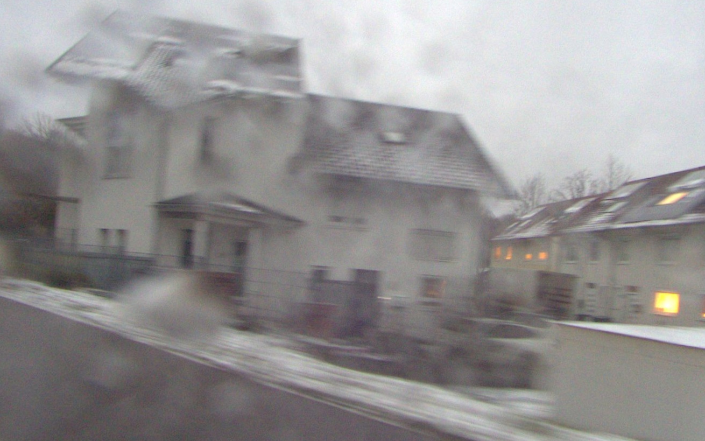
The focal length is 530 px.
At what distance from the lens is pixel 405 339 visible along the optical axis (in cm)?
660

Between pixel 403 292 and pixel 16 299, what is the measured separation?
12.7 metres

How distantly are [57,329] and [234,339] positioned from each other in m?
2.36

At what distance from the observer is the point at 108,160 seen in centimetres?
1889

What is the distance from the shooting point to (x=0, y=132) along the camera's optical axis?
45766mm

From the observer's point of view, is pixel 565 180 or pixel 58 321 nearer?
pixel 58 321

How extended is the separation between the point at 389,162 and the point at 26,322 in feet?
46.4

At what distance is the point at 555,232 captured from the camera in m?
38.0

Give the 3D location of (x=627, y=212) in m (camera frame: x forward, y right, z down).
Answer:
(33.19, 17.31, -0.47)

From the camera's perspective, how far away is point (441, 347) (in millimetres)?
6533

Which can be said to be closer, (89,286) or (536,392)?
(89,286)

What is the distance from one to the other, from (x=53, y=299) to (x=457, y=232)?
543 inches

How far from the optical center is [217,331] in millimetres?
8284

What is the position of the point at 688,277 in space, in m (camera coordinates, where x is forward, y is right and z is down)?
(26.36, 16.98, 2.76)

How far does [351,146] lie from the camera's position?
2055cm

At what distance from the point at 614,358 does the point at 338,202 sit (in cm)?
1236

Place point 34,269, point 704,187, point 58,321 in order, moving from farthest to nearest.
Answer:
point 704,187 > point 34,269 > point 58,321

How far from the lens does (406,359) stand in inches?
270

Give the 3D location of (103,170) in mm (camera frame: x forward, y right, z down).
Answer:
(18787, -8615, -1629)

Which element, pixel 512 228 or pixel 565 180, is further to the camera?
pixel 565 180

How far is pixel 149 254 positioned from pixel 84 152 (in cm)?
541

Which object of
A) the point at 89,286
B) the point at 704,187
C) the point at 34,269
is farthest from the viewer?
the point at 704,187

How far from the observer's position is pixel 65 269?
48.7 feet
